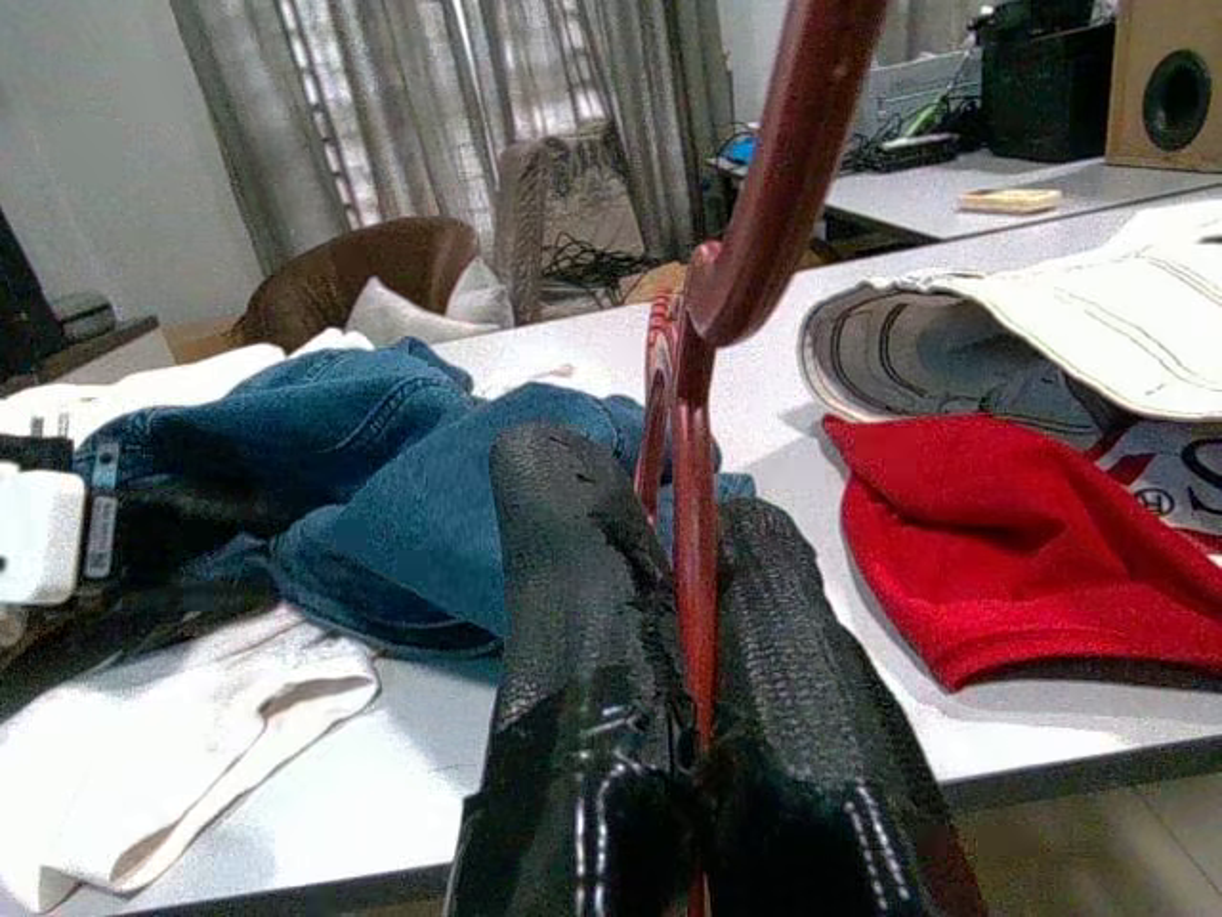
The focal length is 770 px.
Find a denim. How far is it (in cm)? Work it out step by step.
Pixel: (371, 440)
Endpoints: (312, 617), (386, 348)
Span in the image = sqrt((386 - 312)**2 + (617 - 348)**2) = 279 px
Actual span ~ 13.2 cm
Distance from the camera = focal length * actual span / span in the image = 770 * 13.2 / 279 = 36.4 cm
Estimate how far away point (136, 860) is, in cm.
27.4
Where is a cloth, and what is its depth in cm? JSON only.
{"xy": [128, 755], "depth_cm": 31.0}
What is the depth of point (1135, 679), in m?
0.262
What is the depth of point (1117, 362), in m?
0.304
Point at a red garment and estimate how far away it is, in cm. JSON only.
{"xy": [1003, 553], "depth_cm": 32.6}
